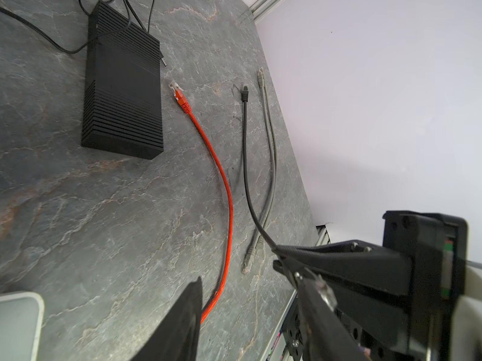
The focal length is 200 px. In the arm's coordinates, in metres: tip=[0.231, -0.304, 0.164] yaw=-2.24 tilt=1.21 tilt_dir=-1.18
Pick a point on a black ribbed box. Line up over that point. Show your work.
Black ribbed box: at (122, 102)
Where the gripper would land: (104, 296)
Gap right in the image ≈ -0.042 m (measured in the arm's xy plane; from this camera angle, the point appears right of the landing spot)
Gap up in the image ≈ 0.156 m
Image right, in the arm's axes = (cos(yaw), sin(yaw)) = (cos(-2.24), sin(-2.24)) = (-0.620, -0.784)
Image up, in the arm's axes = (-sin(yaw), cos(yaw)) = (0.784, -0.620)
Move = gap right × image right + gap up × image up = -0.042 × (-0.620, -0.784) + 0.156 × (0.784, -0.620) = (0.148, -0.064) m
Goal = tip + move = (0.231, -0.304) + (0.148, -0.064) = (0.379, -0.368) m
Length of the move = √(0.148² + (-0.064)²) = 0.161 m
Already lined up (within 0.02 m)? 0.161 ≥ 0.02, so no
